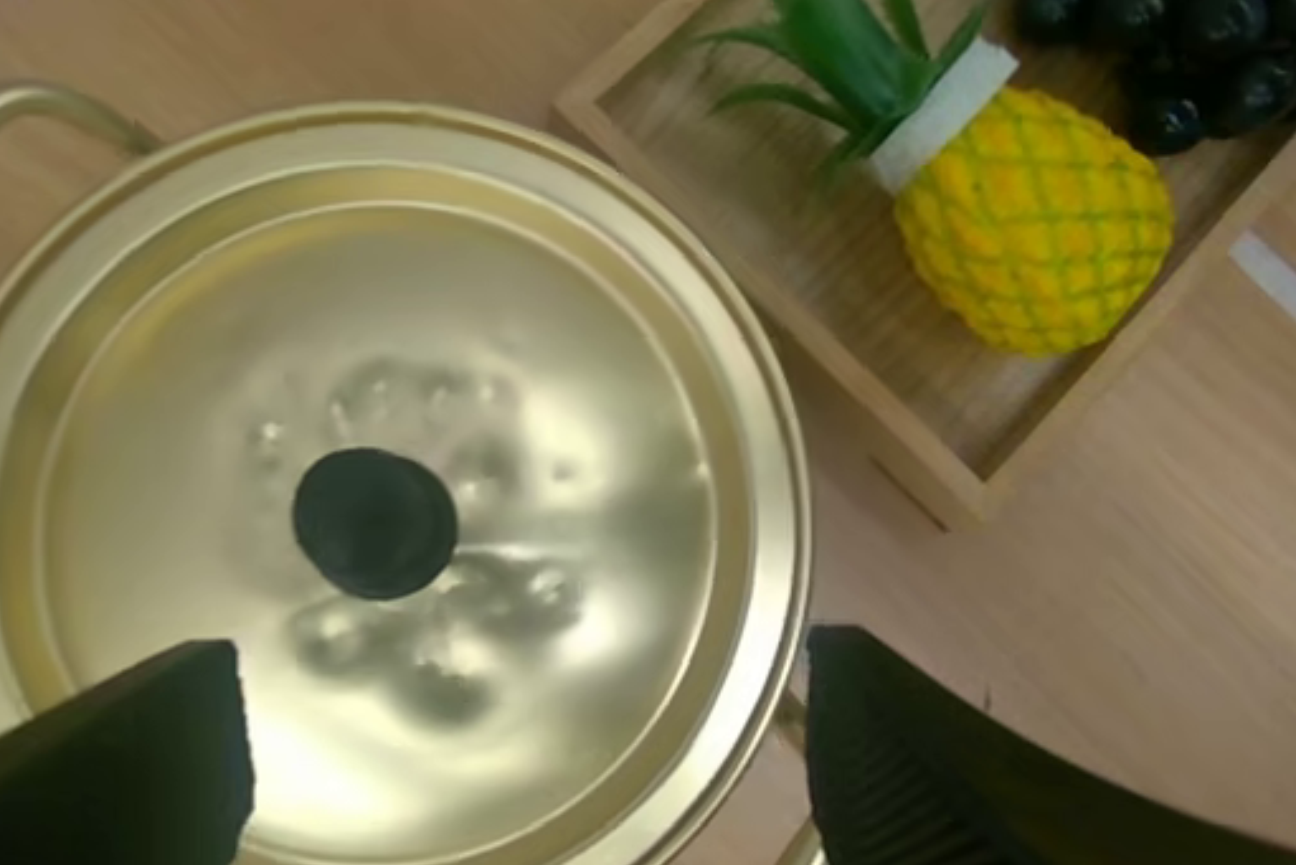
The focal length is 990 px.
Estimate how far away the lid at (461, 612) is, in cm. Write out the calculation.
Physical size ~ 17.0 cm
Edge pixels: (36, 245), (704, 821)
Size in pixels = sqrt((704 - 36)**2 + (821 - 245)**2) = 882 px
Depth = focal length * physical size / size in pixels = 990 * 17.0 / 882 = 19.1 cm
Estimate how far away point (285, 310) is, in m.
0.20
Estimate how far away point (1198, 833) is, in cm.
6.4
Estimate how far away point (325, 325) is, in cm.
19.7
